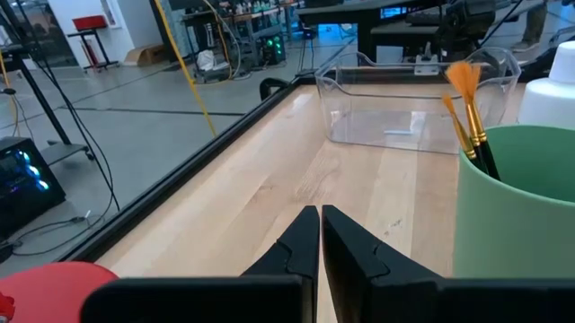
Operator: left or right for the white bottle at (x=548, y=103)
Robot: Right
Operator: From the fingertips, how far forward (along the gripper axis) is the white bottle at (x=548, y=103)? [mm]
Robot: 106 millimeters
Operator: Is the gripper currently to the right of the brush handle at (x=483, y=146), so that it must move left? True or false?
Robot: False
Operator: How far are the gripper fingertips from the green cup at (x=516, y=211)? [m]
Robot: 0.104 meters
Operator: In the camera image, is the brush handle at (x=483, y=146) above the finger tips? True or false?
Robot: True
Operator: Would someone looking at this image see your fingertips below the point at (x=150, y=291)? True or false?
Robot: False
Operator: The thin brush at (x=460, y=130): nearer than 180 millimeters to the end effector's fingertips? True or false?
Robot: True
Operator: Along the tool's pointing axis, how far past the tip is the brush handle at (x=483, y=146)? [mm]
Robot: 75 millimeters
